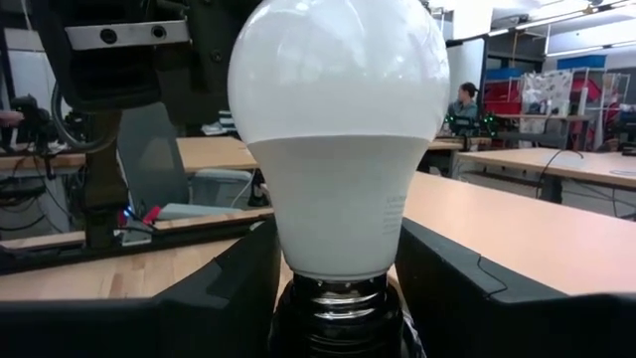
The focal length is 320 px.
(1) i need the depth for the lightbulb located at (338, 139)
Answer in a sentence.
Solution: From where the picture was taken, the lightbulb located at (338, 139) is about 0.07 metres away.
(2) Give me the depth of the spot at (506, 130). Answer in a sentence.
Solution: Measured from the camera, the spot at (506, 130) is 3.70 metres away.
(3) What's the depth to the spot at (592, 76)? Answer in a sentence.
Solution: The camera is separated from the spot at (592, 76) by 3.59 metres.
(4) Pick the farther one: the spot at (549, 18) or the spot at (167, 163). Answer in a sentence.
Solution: When the spot at (549, 18) and the spot at (167, 163) are compared by camera distance, the farther is the spot at (549, 18).
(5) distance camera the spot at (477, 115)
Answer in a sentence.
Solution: In camera coordinates, the spot at (477, 115) has a depth of 2.88 metres.
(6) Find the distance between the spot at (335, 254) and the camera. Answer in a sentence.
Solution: The camera sees the spot at (335, 254) at a depth of 0.08 metres.
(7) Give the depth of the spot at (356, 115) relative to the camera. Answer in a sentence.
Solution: The spot at (356, 115) sits 0.07 metres from the camera.
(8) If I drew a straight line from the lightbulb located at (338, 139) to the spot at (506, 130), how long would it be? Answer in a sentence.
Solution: The straight-line distance between the lightbulb located at (338, 139) and the spot at (506, 130) is 4.27 metres.
